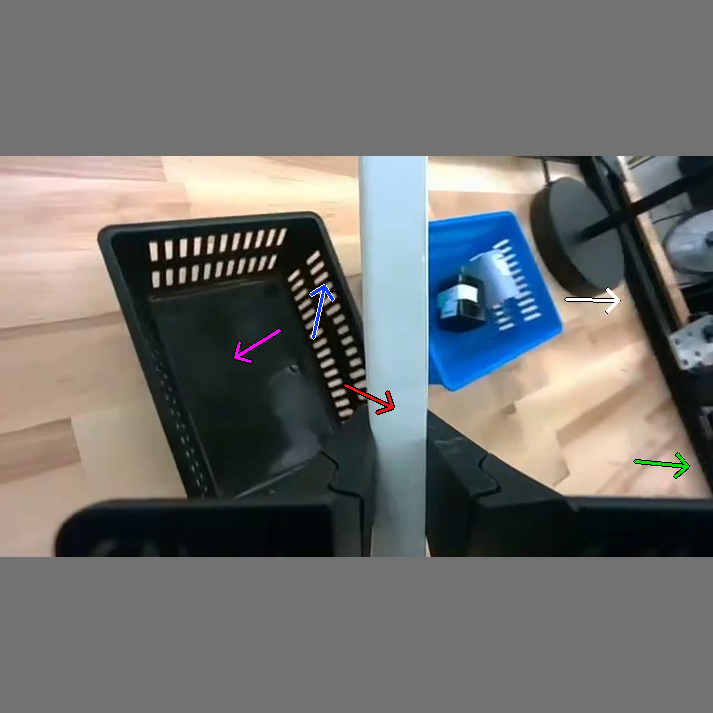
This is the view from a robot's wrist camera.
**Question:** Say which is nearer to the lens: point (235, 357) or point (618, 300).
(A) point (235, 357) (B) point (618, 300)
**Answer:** (A)

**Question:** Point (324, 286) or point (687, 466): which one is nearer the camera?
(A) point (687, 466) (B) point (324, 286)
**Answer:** (B)

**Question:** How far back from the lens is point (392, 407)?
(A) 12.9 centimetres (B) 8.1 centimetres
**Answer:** (B)

